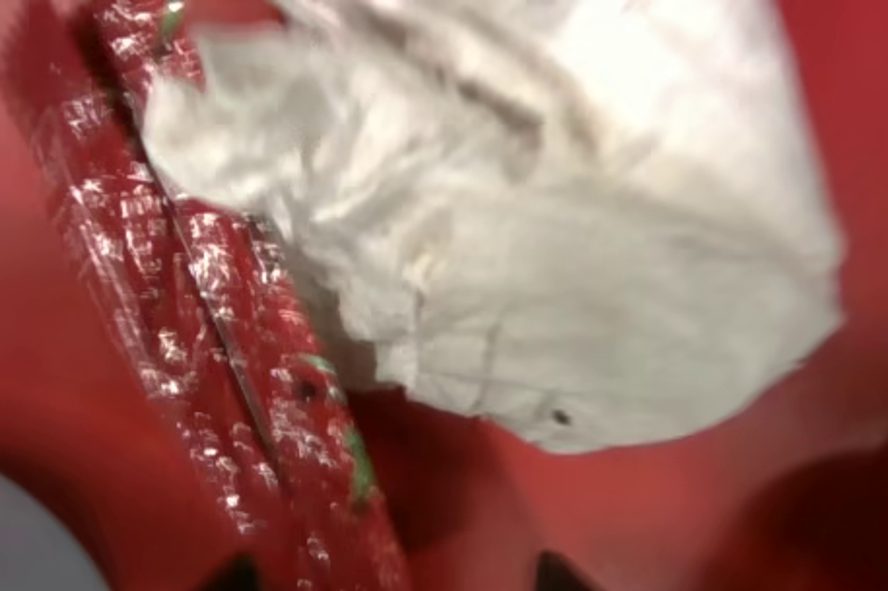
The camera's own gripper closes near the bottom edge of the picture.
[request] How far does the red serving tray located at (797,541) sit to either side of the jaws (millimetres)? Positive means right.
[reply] 74
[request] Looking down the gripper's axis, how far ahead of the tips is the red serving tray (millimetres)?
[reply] 19
